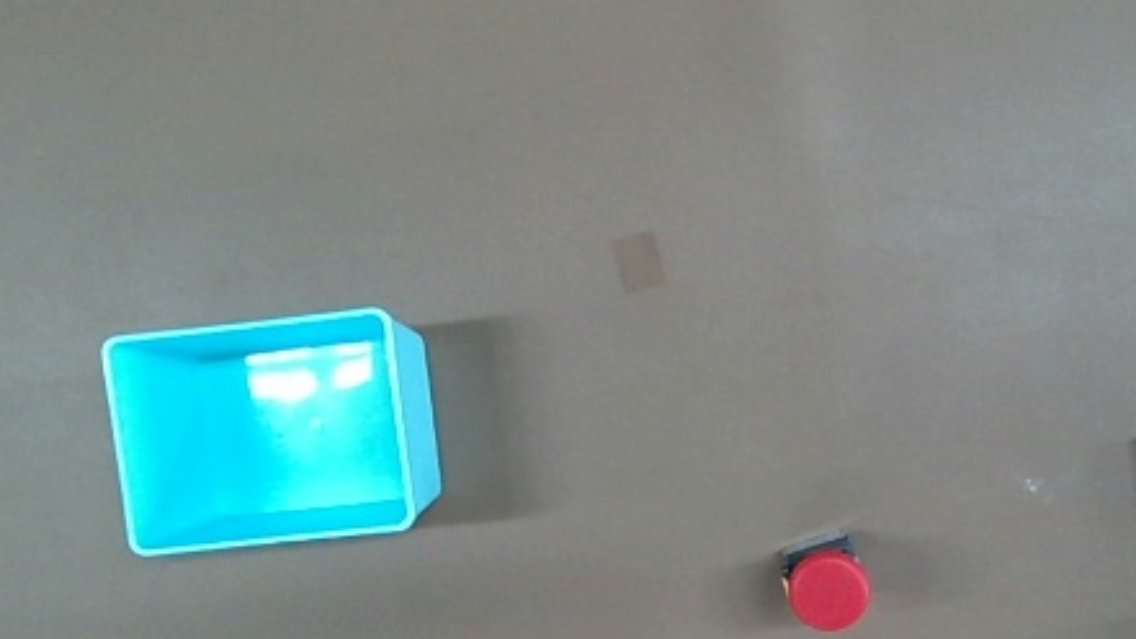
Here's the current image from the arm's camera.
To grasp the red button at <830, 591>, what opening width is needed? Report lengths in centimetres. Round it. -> ~4 cm
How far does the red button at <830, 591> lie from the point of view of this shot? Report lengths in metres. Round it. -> ~0.48 m
